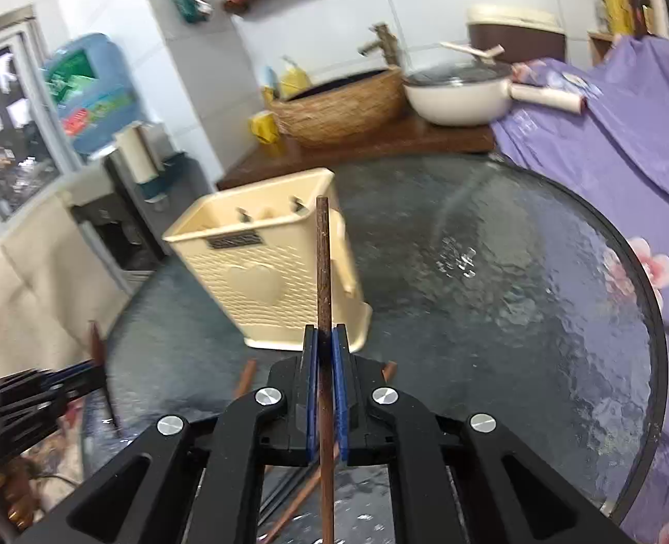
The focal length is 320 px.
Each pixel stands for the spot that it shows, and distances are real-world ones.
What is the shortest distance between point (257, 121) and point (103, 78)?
1.888ft

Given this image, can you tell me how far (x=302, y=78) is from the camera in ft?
3.257

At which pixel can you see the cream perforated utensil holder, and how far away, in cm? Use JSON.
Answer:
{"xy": [265, 274], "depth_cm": 23.6}

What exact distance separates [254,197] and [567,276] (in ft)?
1.068

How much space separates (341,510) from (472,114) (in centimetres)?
71.5

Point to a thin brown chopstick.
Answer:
[324, 269]

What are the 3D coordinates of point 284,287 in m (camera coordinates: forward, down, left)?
(0.242, 0.012, 0.038)

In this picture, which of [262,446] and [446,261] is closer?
[262,446]

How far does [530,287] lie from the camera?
28.0 cm

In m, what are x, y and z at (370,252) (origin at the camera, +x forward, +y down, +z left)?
(0.408, -0.025, -0.047)

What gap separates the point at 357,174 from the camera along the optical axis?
611 millimetres

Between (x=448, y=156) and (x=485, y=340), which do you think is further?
(x=448, y=156)

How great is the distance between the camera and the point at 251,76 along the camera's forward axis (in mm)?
1041

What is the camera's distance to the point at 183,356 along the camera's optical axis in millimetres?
361

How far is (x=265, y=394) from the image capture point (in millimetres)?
78

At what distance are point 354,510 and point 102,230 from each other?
1.155 meters

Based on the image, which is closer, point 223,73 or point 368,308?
point 368,308

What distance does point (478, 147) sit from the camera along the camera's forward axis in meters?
0.601

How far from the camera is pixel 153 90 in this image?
779mm
